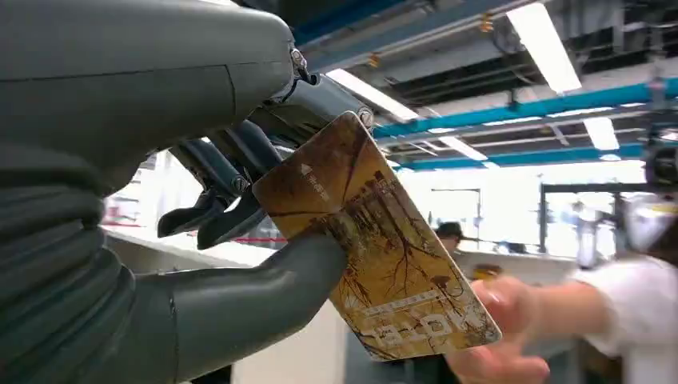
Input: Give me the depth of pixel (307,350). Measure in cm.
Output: 53.0 centimetres
